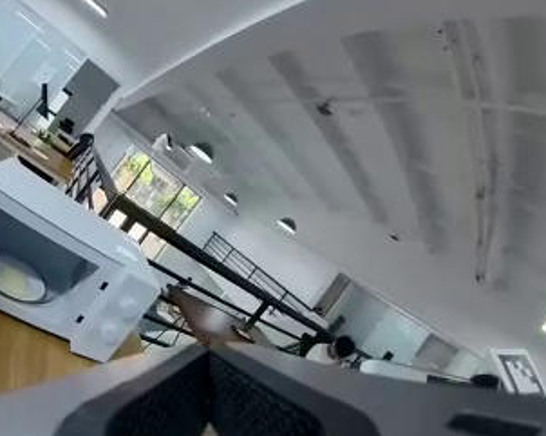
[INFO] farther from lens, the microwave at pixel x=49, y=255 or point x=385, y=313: Point x=385, y=313
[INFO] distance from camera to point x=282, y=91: 384 cm
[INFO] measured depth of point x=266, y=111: 447 cm
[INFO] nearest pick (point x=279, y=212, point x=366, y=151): Point x=366, y=151
